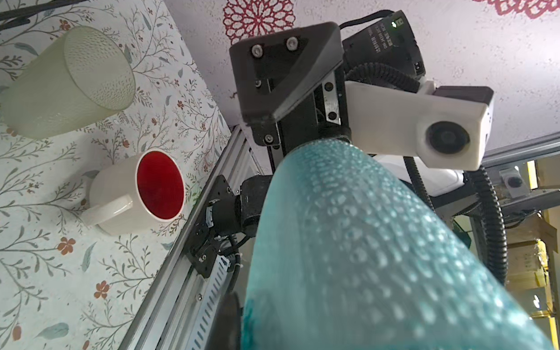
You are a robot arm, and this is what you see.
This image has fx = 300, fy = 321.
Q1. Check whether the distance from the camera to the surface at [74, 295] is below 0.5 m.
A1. yes

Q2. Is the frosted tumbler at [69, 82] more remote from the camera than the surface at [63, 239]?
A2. no

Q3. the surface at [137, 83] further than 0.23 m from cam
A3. yes

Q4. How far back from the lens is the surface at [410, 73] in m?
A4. 0.245 m or so.

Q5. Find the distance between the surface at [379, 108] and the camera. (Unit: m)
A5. About 0.200 m.

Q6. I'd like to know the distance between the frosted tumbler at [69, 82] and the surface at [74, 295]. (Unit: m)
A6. ~0.207 m

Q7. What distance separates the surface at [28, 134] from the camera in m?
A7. Looks like 0.281 m.

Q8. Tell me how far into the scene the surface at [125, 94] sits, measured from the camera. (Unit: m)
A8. 0.276 m, roughly.

